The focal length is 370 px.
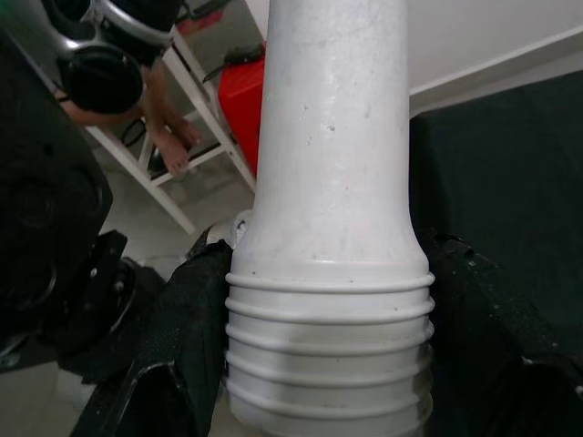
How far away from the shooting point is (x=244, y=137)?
1059 mm

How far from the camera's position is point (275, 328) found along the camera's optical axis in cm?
7.1

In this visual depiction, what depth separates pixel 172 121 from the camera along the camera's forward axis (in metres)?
1.237

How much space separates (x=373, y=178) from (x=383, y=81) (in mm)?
22

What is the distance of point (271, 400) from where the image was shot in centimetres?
7.0

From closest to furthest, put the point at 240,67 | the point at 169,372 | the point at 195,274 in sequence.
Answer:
1. the point at 169,372
2. the point at 195,274
3. the point at 240,67

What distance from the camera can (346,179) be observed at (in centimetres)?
7.5

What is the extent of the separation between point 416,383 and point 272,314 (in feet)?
0.106

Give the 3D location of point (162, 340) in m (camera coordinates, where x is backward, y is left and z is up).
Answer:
(-0.062, 0.022, -0.021)

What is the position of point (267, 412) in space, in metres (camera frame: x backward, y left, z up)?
(-0.071, 0.004, -0.038)

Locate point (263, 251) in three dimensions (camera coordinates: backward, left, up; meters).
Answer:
(-0.076, 0.006, -0.008)

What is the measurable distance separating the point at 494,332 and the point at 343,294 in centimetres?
2.7

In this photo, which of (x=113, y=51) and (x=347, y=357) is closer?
(x=347, y=357)

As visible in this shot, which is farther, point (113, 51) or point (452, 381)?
point (113, 51)

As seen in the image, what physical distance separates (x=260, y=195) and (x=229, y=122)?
3.287 feet

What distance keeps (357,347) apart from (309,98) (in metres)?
0.051

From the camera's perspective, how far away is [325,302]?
0.226 feet

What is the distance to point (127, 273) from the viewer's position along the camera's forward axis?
0.272m

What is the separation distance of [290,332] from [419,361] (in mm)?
27

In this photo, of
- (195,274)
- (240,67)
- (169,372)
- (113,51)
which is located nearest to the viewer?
(169,372)

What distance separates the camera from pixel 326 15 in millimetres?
79

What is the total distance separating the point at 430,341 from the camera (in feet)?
0.273

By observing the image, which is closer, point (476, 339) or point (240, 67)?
point (476, 339)
